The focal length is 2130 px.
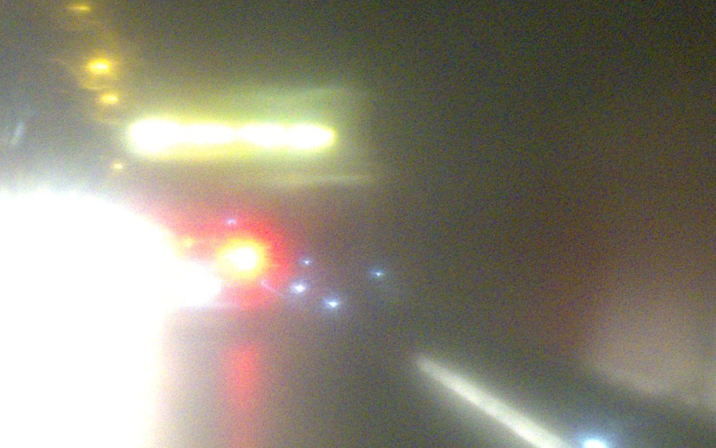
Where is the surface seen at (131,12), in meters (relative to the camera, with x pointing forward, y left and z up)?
(76.31, 8.11, 7.50)

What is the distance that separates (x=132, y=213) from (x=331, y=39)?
9.46 meters

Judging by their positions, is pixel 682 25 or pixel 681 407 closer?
pixel 681 407

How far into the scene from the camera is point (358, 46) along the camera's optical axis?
77.0 m

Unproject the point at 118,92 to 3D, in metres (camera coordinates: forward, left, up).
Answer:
(76.40, 8.59, 4.68)

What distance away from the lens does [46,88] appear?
250ft

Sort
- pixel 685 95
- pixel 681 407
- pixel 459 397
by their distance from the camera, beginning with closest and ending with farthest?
pixel 681 407, pixel 685 95, pixel 459 397

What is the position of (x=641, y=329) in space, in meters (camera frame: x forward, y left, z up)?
(18.11, -2.40, -0.89)

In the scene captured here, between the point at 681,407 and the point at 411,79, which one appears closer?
the point at 681,407

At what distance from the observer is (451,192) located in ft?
253

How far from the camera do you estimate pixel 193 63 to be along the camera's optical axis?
76.6 m

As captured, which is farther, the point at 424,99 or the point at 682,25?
the point at 424,99

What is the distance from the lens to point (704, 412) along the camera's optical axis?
15.2 m

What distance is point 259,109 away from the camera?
76.9m

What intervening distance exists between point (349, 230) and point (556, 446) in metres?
63.3

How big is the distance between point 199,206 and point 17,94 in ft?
25.2

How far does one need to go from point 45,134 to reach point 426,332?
50.5 ft

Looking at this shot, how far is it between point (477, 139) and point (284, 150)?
6985 mm

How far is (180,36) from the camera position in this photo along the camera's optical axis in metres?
76.5

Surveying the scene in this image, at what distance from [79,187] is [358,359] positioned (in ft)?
38.8

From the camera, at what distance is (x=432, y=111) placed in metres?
77.0

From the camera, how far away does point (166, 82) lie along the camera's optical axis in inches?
3015

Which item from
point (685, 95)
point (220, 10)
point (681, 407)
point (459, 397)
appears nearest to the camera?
point (681, 407)
